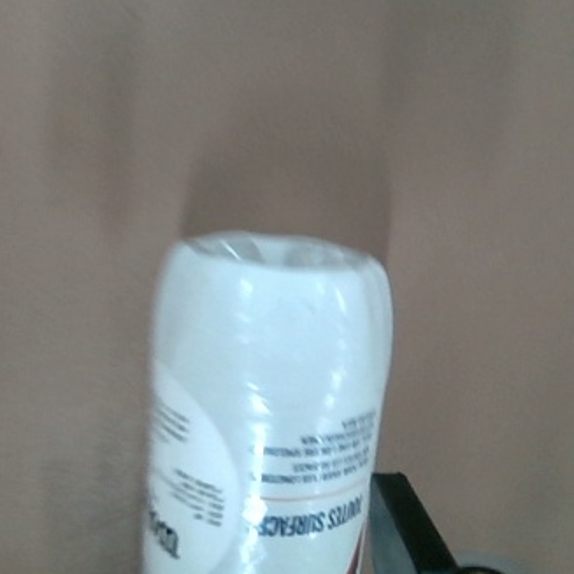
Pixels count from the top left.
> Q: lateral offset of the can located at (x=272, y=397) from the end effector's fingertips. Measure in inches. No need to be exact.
right: 1 in
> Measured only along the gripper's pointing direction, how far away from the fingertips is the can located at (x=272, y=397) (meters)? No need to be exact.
about 0.03 m
